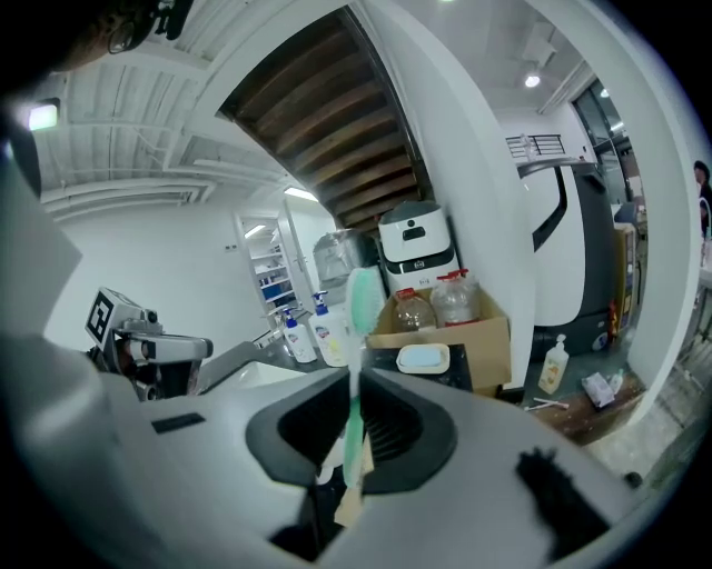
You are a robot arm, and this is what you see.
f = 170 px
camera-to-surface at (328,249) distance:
1.6 meters.
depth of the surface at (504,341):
0.5 meters.
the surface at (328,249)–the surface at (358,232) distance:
0.3 meters.
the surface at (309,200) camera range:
3.2 meters.
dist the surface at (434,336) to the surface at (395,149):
1.8 meters.
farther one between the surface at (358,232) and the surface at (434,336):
The surface at (358,232).
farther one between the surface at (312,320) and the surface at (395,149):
The surface at (395,149).
